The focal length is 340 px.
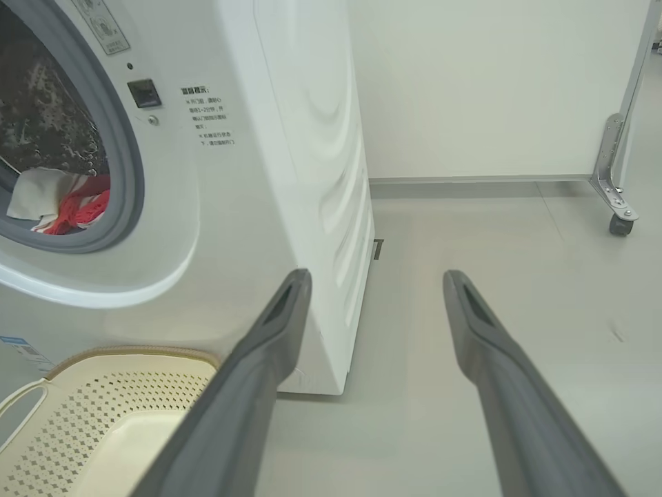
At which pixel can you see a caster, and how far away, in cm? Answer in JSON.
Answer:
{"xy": [619, 223], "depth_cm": 71.8}

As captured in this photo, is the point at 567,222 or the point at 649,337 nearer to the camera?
the point at 649,337

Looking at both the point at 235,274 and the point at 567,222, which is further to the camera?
the point at 567,222

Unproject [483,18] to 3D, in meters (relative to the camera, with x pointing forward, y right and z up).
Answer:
(0.698, 0.315, 0.480)

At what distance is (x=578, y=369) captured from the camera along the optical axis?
0.51 meters

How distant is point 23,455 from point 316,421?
15.59 inches

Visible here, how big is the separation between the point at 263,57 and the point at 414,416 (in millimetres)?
503

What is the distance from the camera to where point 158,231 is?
0.39 meters

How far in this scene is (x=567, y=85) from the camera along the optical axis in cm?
73.0

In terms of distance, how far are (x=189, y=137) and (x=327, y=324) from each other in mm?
273

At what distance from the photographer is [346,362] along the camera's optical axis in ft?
1.77

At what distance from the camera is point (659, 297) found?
57.9cm

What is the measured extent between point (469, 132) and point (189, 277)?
742mm

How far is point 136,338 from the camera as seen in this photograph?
0.51m

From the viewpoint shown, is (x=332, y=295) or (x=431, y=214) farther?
(x=431, y=214)

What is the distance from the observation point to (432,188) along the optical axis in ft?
3.45

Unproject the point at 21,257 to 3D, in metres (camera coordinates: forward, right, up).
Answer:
(0.472, -0.416, -0.013)

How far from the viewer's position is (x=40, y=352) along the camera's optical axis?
23.70 inches
